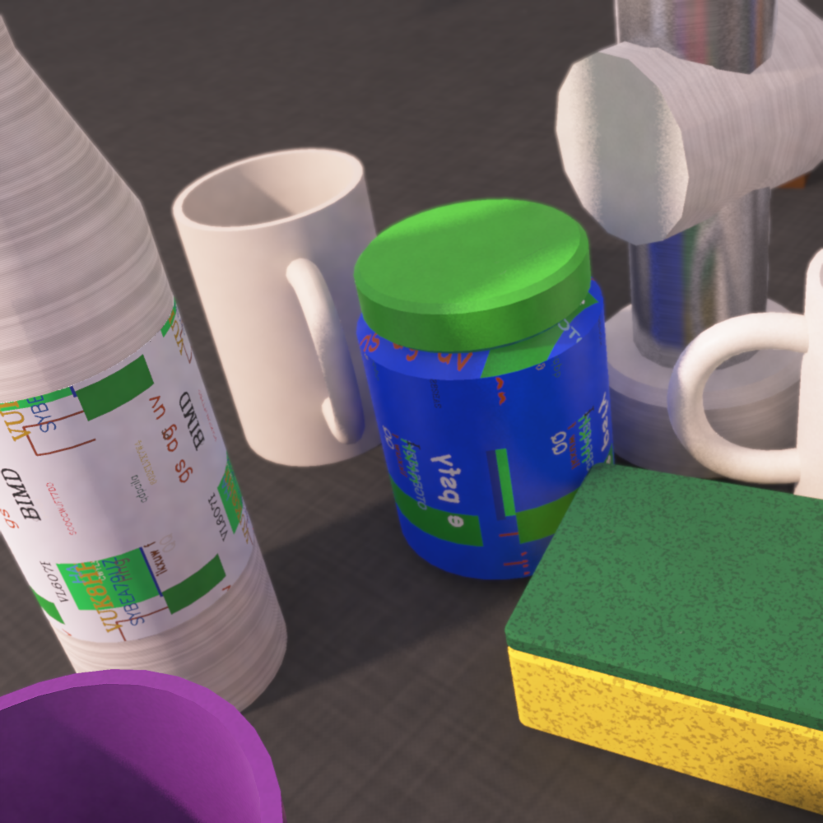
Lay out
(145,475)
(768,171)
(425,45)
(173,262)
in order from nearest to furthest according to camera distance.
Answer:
(145,475) → (768,171) → (173,262) → (425,45)

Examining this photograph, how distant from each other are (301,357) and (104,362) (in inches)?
5.15

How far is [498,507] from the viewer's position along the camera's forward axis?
287 millimetres

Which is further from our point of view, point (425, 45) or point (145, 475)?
point (425, 45)

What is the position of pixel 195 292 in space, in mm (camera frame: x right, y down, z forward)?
(-108, -59, 510)

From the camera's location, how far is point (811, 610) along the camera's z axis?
236 millimetres

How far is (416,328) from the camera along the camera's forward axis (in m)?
0.262

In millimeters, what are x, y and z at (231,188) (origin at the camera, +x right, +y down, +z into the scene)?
(-66, -82, 373)

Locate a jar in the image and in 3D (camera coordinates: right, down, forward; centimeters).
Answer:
(485, 378), at (1.9, -0.9, 26.2)

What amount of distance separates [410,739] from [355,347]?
0.140 metres

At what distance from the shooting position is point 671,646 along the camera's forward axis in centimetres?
23.5

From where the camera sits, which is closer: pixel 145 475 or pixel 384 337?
pixel 145 475

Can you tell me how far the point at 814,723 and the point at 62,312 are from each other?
0.179 meters

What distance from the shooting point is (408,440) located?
0.936 feet

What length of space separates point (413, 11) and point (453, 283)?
0.703 metres

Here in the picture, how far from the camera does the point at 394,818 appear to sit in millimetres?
251

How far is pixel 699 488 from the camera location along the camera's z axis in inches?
10.89

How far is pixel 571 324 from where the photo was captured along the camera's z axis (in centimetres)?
27.0
